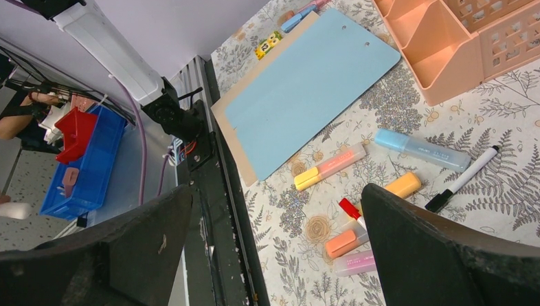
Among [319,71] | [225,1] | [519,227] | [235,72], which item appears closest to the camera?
[519,227]

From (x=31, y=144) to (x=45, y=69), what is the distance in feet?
3.04

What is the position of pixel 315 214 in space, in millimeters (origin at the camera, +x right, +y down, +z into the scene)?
(67, 91, 435)

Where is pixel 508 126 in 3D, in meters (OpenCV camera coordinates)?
(0.275, -0.031, 0.332)

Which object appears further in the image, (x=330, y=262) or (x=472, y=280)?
(x=330, y=262)

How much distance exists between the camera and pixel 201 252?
537 mm

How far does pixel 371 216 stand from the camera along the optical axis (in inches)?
5.25

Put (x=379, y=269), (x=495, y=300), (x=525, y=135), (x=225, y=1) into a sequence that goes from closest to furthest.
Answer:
(x=495, y=300) < (x=379, y=269) < (x=525, y=135) < (x=225, y=1)

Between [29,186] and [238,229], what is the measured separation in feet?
7.49

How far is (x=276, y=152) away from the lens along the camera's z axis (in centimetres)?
52.9

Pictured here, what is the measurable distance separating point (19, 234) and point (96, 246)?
2412 millimetres

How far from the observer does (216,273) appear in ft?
1.64

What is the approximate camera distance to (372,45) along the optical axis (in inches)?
19.36

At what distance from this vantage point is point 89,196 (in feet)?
2.69

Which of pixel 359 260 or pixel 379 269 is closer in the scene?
pixel 379 269

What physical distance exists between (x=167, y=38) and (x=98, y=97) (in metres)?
0.28

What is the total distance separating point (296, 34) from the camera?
61.7cm

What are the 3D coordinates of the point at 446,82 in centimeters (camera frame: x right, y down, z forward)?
(21.9, -8.8, 36.0)

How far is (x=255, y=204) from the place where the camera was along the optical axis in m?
0.51

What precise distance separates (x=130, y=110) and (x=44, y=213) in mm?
384

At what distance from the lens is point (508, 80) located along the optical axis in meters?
0.35

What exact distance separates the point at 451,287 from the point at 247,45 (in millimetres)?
748

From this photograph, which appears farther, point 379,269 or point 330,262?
point 330,262
